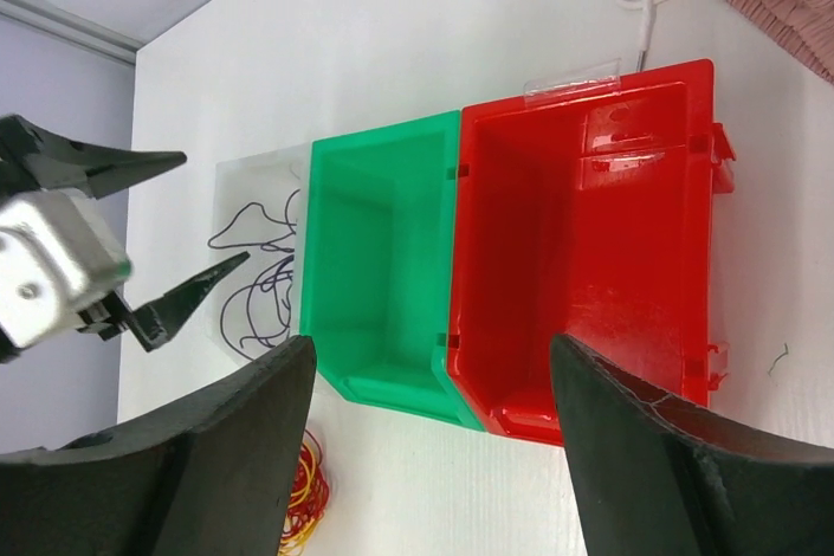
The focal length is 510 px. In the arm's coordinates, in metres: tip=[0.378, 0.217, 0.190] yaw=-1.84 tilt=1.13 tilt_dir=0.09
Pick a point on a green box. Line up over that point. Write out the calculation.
Green box: at (382, 192)
Spot straight below the gripper: (620, 344)
Gap right in the picture: about -0.160 m
Gap up in the picture: about 0.113 m
Picture right, in the arm's axes = (cos(yaw), sin(yaw)) = (cos(-1.84), sin(-1.84)) = (-0.266, -0.964)
Picture up, in the arm's axes = (-sin(yaw), cos(yaw)) = (0.964, -0.266)
Move = gap right * picture right + gap up * picture up = -0.160 * (-0.266, -0.964) + 0.113 * (0.964, -0.266) = (0.151, 0.124) m
New position = tip + move = (0.378, 0.217) + (0.151, 0.124) = (0.529, 0.341) m
Distance to move = sqrt(0.151^2 + 0.124^2) = 0.195 m
Lined up already (within 0.02 m)? 0.195 >= 0.02, so no
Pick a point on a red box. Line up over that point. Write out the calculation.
Red box: at (594, 168)
Spot straight below the gripper: (620, 344)
Gap right in the picture: about -0.008 m
Gap up in the picture: about 0.104 m
Picture right, in the arm's axes = (cos(yaw), sin(yaw)) = (cos(-1.84), sin(-1.84)) = (-0.266, -0.964)
Picture up, in the arm's axes = (-sin(yaw), cos(yaw)) = (0.964, -0.266)
Move = gap right * picture right + gap up * picture up = -0.008 * (-0.266, -0.964) + 0.104 * (0.964, -0.266) = (0.102, -0.020) m
New position = tip + move = (0.378, 0.217) + (0.102, -0.020) = (0.480, 0.197) m
Distance to move = sqrt(0.102^2 + (-0.020)^2) = 0.104 m
Lined up already (within 0.02 m)? 0.104 >= 0.02, so no
